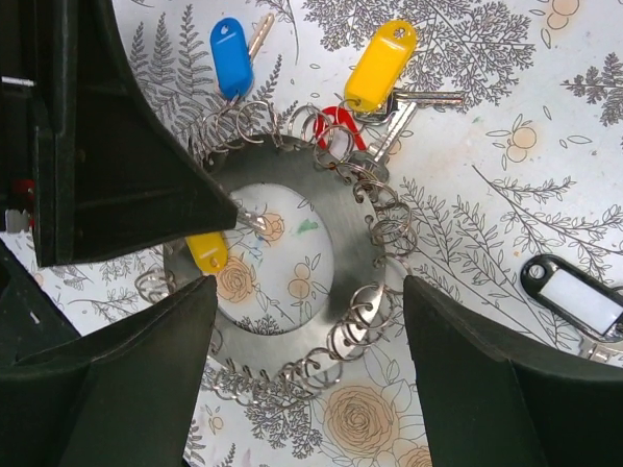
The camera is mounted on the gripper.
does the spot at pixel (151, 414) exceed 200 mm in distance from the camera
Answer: nope
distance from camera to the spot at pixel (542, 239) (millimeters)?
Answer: Close to 185 mm.
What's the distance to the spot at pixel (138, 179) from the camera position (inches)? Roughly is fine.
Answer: 6 in or so.
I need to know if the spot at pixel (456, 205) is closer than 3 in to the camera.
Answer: nope
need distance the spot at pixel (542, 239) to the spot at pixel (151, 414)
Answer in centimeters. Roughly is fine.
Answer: Roughly 17 cm in a straight line.
